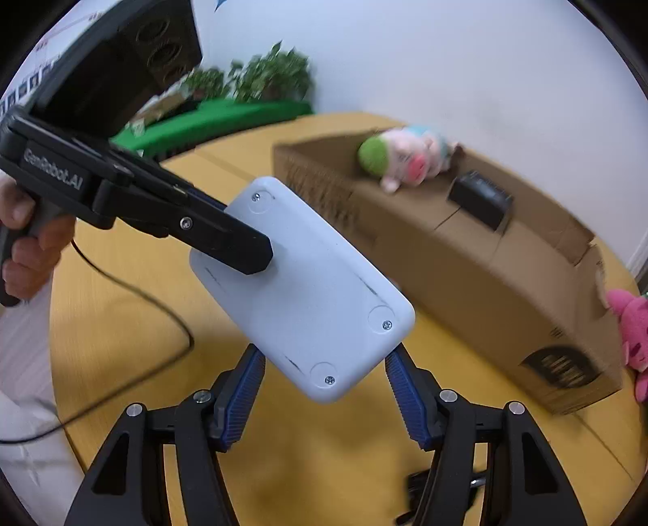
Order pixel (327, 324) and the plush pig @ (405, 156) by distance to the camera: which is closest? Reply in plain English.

It looks like pixel (327, 324) is nearer.

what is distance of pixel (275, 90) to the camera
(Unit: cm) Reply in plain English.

95.5 centimetres from the camera.

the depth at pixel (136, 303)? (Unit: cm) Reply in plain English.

Depth: 20.7 centimetres.

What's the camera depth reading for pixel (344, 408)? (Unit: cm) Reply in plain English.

I'd estimate 16.1 centimetres.

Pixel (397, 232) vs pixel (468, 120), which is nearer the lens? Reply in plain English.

Pixel (397, 232) is nearer the lens.

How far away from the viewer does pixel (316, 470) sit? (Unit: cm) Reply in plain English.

Looks like 12.9 centimetres.

